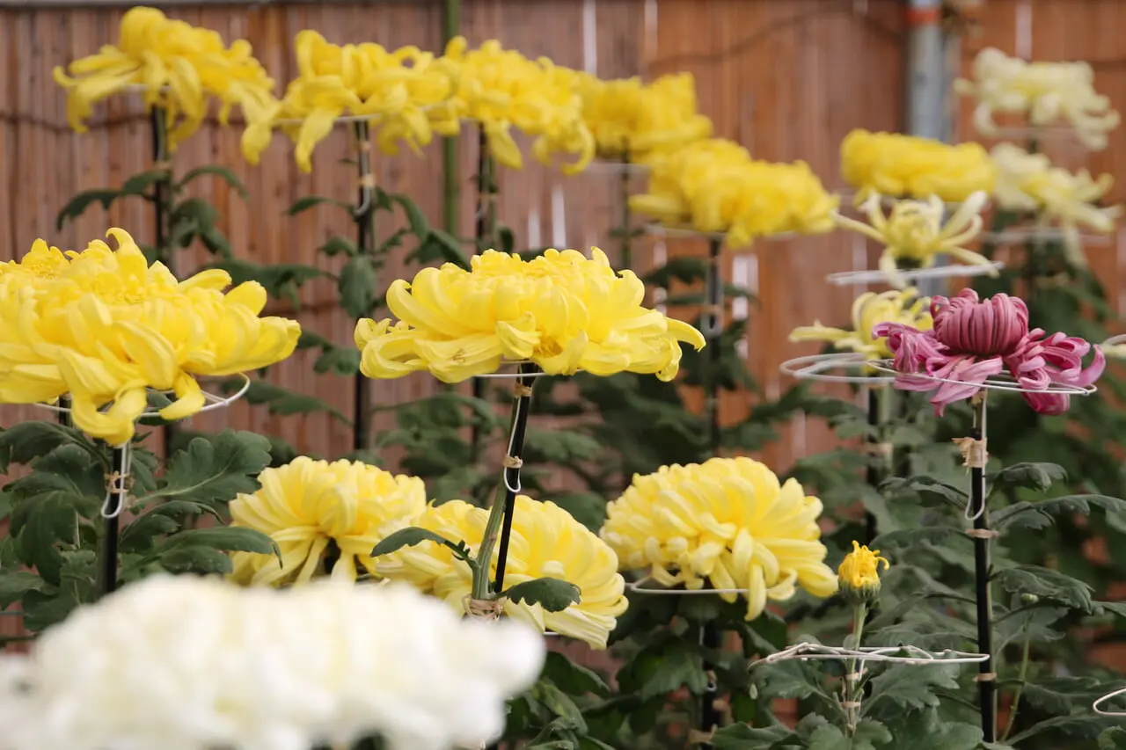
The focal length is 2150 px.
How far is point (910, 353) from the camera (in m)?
1.228
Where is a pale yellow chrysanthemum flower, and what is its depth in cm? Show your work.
Position in the image: (525, 562)
Edge pixels: (378, 557), (624, 589)
Size in pixels = √((624 - 378)² + (589 - 557)²) = 248 px
Physical size ≈ 14.1 cm
Depth = focal length × physical size / size in pixels = 2150 × 14.1 / 248 = 122.2 cm
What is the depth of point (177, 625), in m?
0.809
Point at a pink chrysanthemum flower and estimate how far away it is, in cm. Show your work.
Position in the image: (986, 353)
Edge pixels: (872, 332), (1104, 366)
Size in pixels = √((1104 - 872)² + (366 - 332)²) = 234 px
Physical size ≈ 13.3 cm
Depth = focal length × physical size / size in pixels = 2150 × 13.3 / 234 = 122.2 cm
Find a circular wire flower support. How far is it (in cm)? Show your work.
Position in the image: (873, 654)
Edge pixels: (751, 664), (988, 657)
Size in pixels = √((988 - 751)² + (664 - 657)²) = 237 px
Physical size ≈ 13.3 cm
Depth = focal length × physical size / size in pixels = 2150 × 13.3 / 237 = 120.7 cm
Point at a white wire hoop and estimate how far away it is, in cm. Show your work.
Position in the image: (985, 384)
Edge pixels: (868, 364), (1096, 391)
Size in pixels = √((1096 - 868)² + (391 - 364)²) = 230 px
Physical size ≈ 13.4 cm
Depth = focal length × physical size / size in pixels = 2150 × 13.4 / 230 = 125.3 cm
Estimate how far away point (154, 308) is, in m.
1.046
